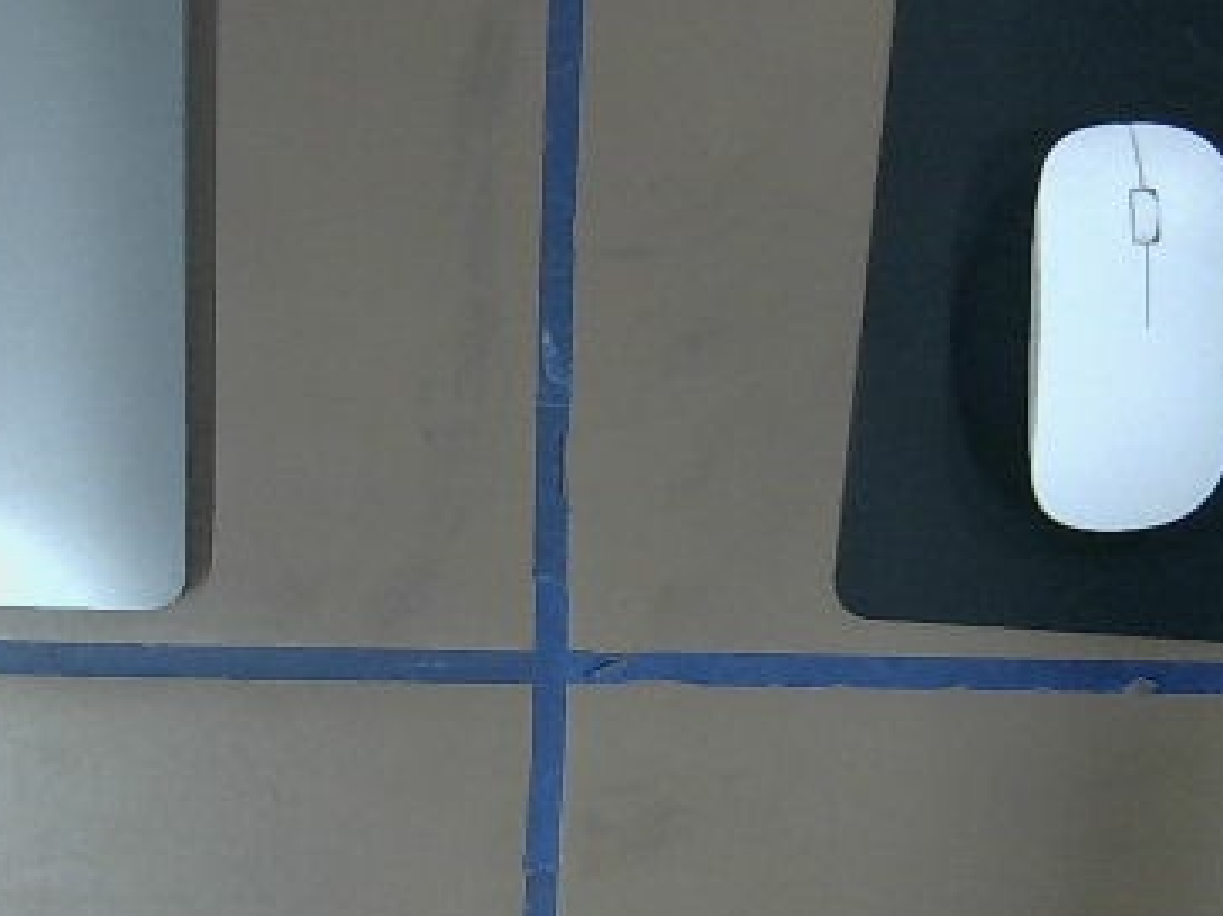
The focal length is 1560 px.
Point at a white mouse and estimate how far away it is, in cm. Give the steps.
Location: (1140, 287)
Endpoints: (1132, 531), (1143, 124)
Apparent span = sqrt((1143 - 1132)^2 + (531 - 124)^2) = 407 px
Actual span ≈ 11.2 cm
Depth = focal length * actual span / apparent span = 1560 * 11.2 / 407 = 42.9 cm
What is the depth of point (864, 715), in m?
0.468
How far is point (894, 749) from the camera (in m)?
0.470
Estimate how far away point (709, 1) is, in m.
0.434
